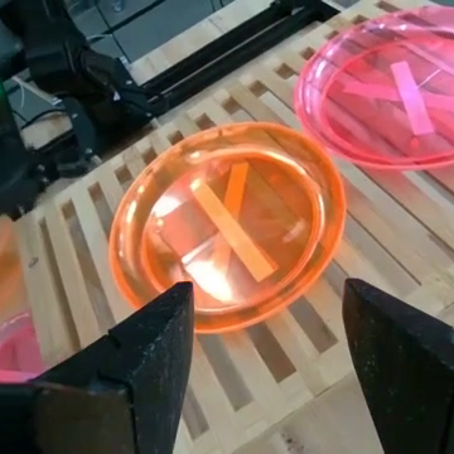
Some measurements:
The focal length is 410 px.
Not the length, the width: how wide is the orange plate located at (296, 217)?
Options: 2.5 inches | 1.1 inches | 5.4 inches | 11.8 inches
-> 5.4 inches
Along the viewing direction, how far away is the orange plate located at (296, 217)?
Options: 14.9 inches | 10.3 inches | 21.6 inches
-> 10.3 inches
